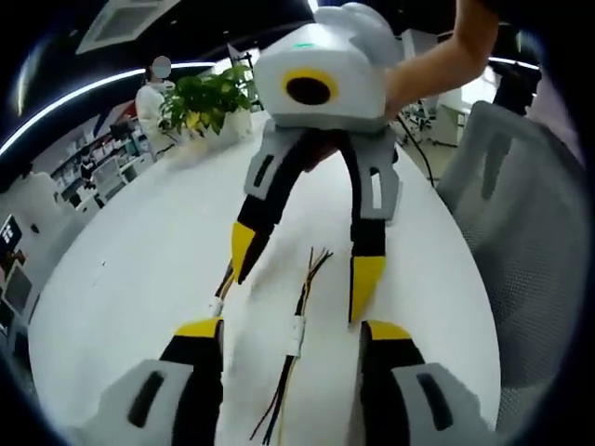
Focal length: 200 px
Tell me how far it is between the spot at column 304, row 244 and the spot at column 200, row 104.
1) 58 cm
2) 111 cm
1) 58 cm

Which sits closer to the camera, the spot at column 323, row 208 or the spot at column 162, row 345, in this frame?
1) the spot at column 323, row 208
2) the spot at column 162, row 345
2) the spot at column 162, row 345

I'm wondering how far the spot at column 316, row 119 is from the spot at column 142, row 146.
1) 461 cm
2) 921 cm
3) 1842 cm
1) 461 cm

Roughly how far is the spot at column 162, row 345 from the spot at column 428, row 253 in the actual scene?
1) 28 cm
2) 16 cm
1) 28 cm

Say how much deeper the spot at column 200, row 104 sits than the spot at column 316, row 119.
1) 54 cm
2) 118 cm
3) 37 cm
4) 80 cm
3) 37 cm

The spot at column 304, row 244 is less than 50 cm from camera, true?
1) Yes
2) No
1) Yes

Depth estimate for the spot at column 142, row 146, please.
1) 291 cm
2) 414 cm
1) 291 cm

I want to know how far the spot at column 428, row 253 is from the camera.
1) 2 cm
2) 4 cm
3) 17 cm
4) 9 cm
3) 17 cm

